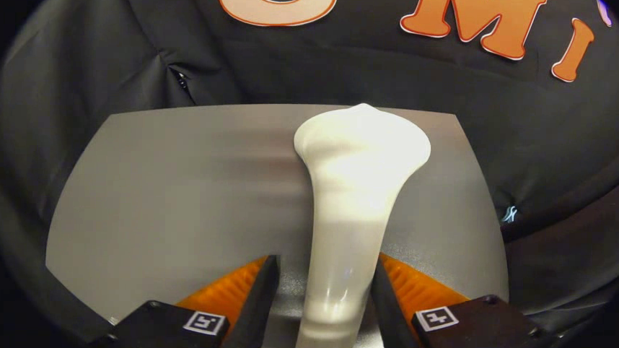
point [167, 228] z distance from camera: 0.166m.
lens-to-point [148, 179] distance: 0.189m.
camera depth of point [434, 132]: 0.231m.
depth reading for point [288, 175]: 0.194m.
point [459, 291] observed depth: 0.133m.
